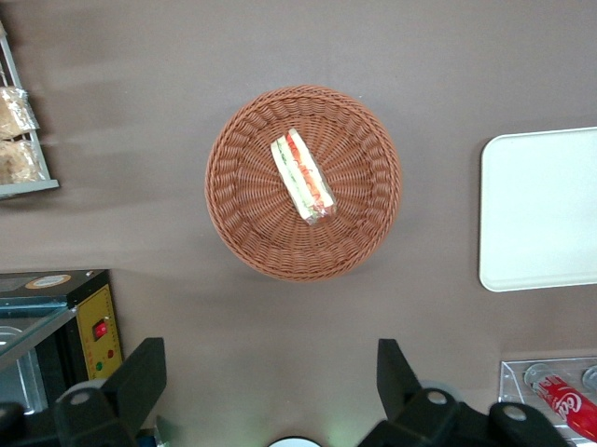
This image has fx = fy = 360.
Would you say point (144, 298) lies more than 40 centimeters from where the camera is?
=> yes
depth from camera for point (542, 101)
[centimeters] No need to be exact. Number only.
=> 56
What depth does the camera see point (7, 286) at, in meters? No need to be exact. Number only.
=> 0.56
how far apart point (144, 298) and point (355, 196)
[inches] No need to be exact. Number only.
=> 16
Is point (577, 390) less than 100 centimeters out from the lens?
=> yes
